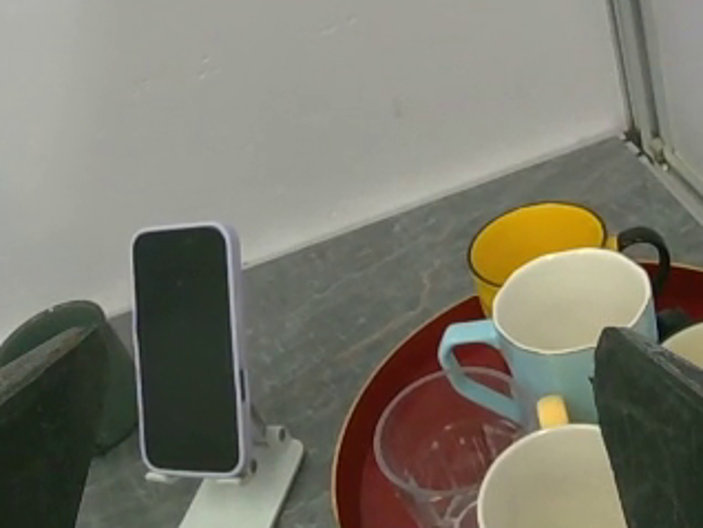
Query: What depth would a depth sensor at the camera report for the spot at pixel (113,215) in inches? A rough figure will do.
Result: 31
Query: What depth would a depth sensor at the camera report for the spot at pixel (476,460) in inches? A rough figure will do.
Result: 19
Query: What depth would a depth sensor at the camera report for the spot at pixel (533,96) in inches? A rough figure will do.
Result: 31
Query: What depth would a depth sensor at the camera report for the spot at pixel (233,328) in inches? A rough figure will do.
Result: 20
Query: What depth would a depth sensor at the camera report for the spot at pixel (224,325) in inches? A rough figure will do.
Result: 20
